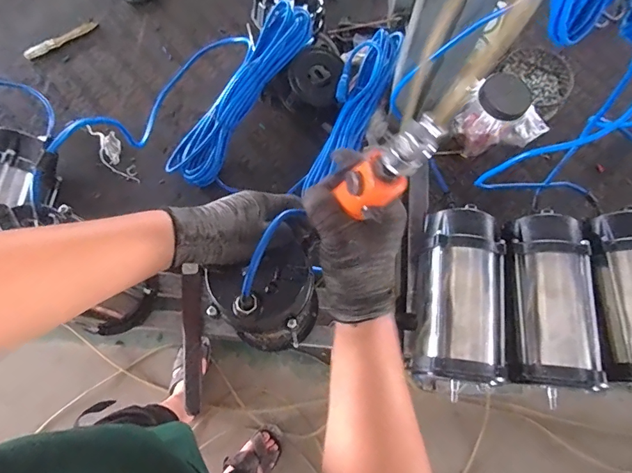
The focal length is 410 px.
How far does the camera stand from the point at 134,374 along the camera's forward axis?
1.386m

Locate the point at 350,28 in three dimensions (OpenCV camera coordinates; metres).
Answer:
(0.072, -0.427, 0.847)

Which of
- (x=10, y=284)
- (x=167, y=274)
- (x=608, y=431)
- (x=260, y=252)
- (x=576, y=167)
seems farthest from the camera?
(x=608, y=431)

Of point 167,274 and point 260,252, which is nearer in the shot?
point 260,252

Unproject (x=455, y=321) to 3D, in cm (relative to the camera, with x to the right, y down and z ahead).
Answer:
(19.9, 12.2, 58.9)

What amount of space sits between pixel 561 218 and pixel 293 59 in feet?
1.731

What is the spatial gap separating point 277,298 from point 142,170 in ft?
1.538

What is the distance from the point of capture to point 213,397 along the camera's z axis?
137.3cm

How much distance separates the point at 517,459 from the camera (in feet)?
4.489

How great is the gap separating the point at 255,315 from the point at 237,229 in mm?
98

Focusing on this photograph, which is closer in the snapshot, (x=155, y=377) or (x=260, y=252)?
(x=260, y=252)

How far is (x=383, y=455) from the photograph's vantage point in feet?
1.086

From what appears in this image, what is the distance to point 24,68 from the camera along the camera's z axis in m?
0.833

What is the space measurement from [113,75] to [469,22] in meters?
0.678

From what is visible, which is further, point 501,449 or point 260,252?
point 501,449

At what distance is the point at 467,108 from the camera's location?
2.366ft

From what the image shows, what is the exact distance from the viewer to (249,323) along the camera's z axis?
45.0 cm

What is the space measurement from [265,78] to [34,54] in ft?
1.655

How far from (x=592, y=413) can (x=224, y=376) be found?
1232mm

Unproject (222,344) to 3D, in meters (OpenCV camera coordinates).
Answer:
(-0.320, 0.370, 1.410)

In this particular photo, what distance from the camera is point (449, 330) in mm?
584

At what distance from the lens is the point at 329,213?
346 mm

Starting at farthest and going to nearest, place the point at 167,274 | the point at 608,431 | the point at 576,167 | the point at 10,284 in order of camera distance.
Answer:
the point at 608,431 → the point at 576,167 → the point at 167,274 → the point at 10,284
